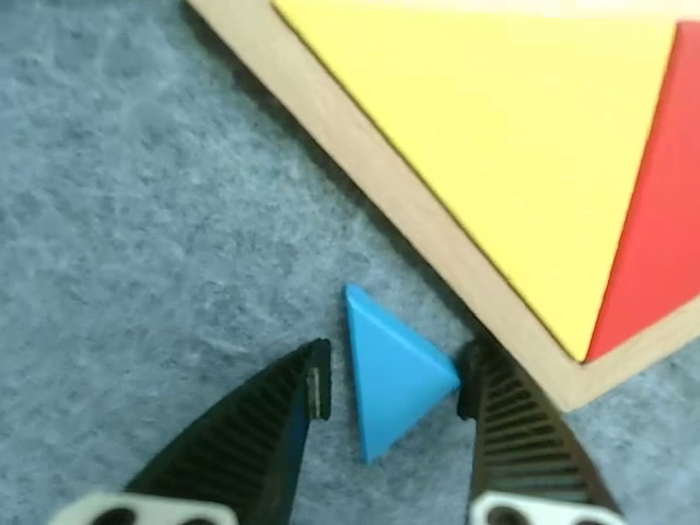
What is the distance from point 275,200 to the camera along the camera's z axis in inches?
4.12

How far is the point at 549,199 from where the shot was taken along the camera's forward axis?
93 mm

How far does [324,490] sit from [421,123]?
0.333 ft

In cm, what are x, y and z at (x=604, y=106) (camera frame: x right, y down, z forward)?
(4.2, -2.7, 8.6)

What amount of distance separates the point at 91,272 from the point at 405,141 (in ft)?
0.251

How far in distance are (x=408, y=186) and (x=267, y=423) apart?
52mm

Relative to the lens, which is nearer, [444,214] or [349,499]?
[444,214]

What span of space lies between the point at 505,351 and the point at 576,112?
0.053 metres

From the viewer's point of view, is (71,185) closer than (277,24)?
No

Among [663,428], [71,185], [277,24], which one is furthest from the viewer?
[663,428]

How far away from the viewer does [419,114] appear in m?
0.088

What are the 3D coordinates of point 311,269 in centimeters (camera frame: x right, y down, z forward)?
(-1.2, 0.1, 11.0)

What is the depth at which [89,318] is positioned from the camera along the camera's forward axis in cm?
11.7

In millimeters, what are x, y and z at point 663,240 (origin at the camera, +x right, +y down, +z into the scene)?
(58, -4, 95)

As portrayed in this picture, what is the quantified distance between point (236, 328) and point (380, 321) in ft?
0.115

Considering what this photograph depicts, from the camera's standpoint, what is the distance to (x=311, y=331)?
0.116m

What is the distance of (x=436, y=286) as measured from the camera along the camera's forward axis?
0.111 meters

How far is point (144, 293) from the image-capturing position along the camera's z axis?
4.47 inches

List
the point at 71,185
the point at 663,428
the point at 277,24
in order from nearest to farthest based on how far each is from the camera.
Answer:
the point at 277,24 < the point at 71,185 < the point at 663,428

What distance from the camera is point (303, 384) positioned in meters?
0.105

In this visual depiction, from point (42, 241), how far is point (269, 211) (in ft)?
0.168

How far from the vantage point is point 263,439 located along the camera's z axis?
0.294ft
